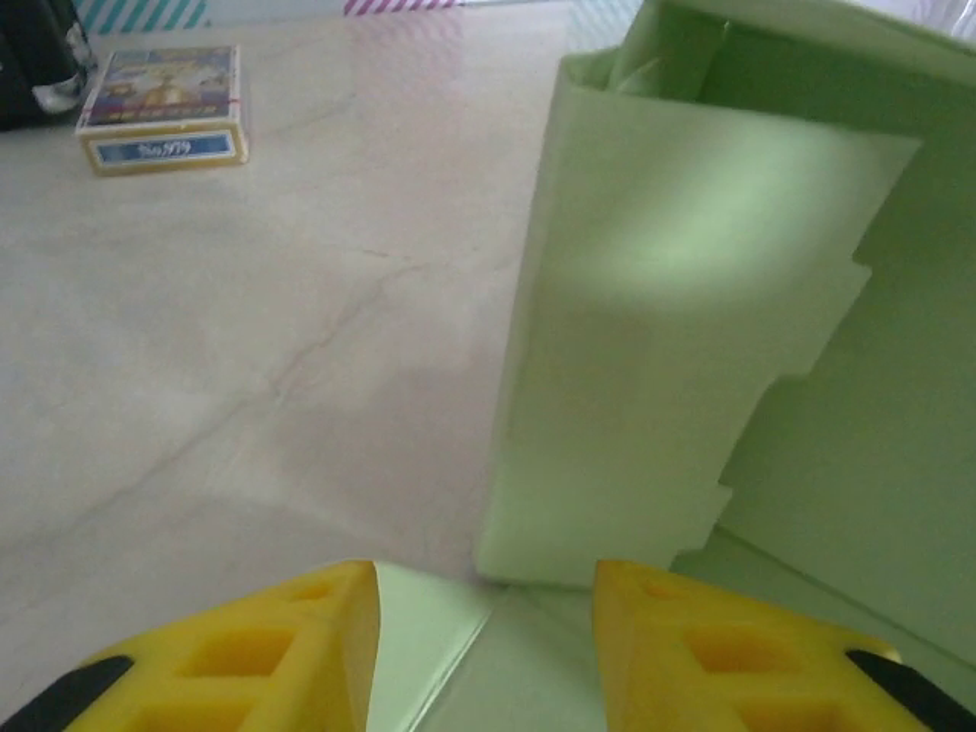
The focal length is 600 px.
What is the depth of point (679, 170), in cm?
6.9
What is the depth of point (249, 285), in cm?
19.6
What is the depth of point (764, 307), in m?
0.080
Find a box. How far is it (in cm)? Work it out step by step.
Pixel: (163, 110)
Edge pixels: (81, 115), (241, 102)
Size in the image = sqrt((241 - 81)^2 + (115 - 102)^2) = 161 px
Physical size: about 6.1 cm
Distance from the camera = focal length * physical size / size in the image = 600 * 6.1 / 161 = 22.7 cm
